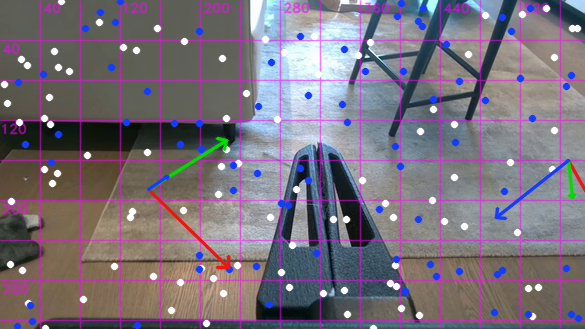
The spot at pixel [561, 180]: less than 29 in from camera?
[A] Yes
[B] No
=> [B]
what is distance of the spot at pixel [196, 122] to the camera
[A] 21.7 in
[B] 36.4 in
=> [B]
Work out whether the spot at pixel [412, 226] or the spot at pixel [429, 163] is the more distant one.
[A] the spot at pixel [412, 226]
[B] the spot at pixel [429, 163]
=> [B]
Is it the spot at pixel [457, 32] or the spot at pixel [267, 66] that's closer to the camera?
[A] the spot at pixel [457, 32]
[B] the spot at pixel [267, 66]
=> [B]
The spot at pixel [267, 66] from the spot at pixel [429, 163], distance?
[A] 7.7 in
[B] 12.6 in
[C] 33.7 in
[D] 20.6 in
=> [C]
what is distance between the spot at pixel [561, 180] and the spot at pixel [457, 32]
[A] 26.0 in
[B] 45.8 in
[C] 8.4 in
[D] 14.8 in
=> [B]
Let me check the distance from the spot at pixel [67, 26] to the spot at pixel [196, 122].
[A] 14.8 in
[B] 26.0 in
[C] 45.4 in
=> [A]
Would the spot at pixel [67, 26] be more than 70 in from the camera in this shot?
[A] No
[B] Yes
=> [A]
